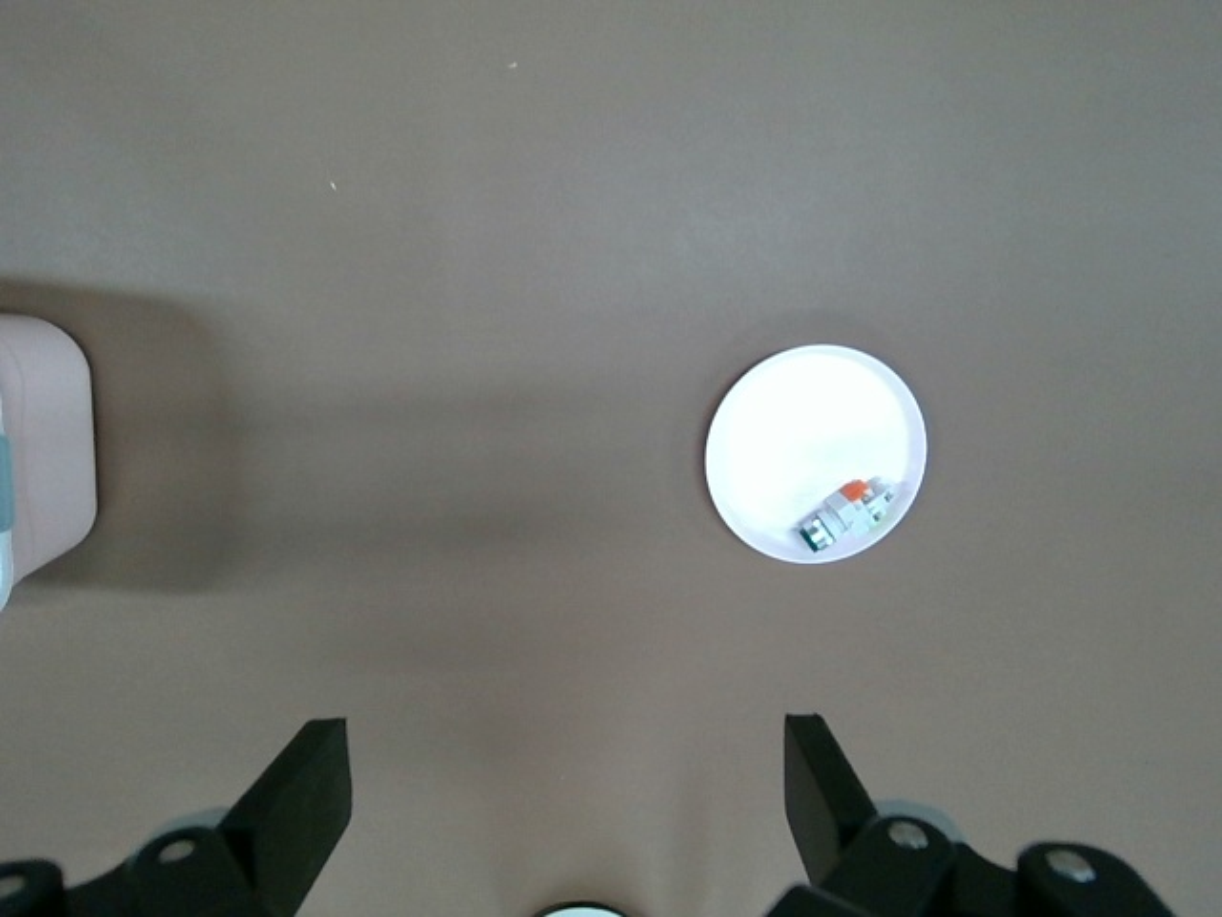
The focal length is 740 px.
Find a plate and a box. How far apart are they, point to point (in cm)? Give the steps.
Plate: pixel (802, 430), depth: about 62.0 cm
Box: pixel (39, 461), depth: about 52.5 cm
Difference in the image plane: about 57.1 cm
Depth difference = 62.0 - 52.5 = 9.5 cm
Distance = sqrt(difference in the image plane^2 + depth difference^2) = sqrt(57.1^2 + 9.5^2) = 57.9 cm
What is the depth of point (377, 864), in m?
0.710
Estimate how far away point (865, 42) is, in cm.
56.1
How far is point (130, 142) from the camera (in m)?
0.565
